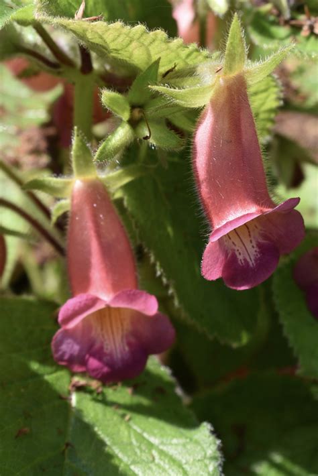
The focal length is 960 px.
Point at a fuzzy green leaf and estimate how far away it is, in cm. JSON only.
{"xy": [186, 252], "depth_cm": 18.7}
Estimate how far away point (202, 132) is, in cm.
15.8
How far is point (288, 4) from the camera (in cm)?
20.2
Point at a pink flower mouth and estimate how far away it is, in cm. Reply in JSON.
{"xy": [253, 245], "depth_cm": 15.9}
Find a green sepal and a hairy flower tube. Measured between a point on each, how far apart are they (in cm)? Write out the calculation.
Green sepal: at (187, 95), depth ≈ 15.4 cm
Hairy flower tube: at (239, 192), depth ≈ 15.4 cm
Difference in the image plane ≈ 1.8 cm
Depth difference = 15.4 − 15.4 = 0.0 cm
Distance = √(difference in the image plane² + depth difference²) = √(1.8² + 0.0²) = 1.8 cm
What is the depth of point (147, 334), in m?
0.172
